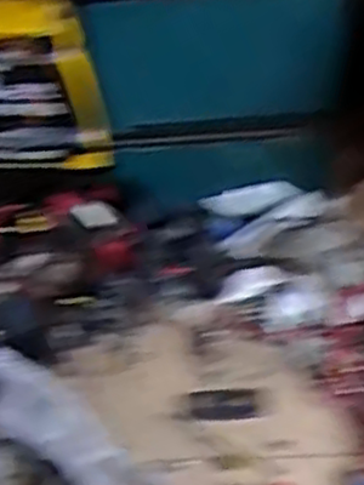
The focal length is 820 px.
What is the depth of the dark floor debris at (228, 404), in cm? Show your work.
Endpoints: (187, 407), (259, 404)
True size ≈ 7.1 cm
Apparent size = √((259 - 187)² + (407 - 404)²) = 72 px
Depth = focal length · true size / apparent size = 820 · 7.1 / 72 = 80.9 cm
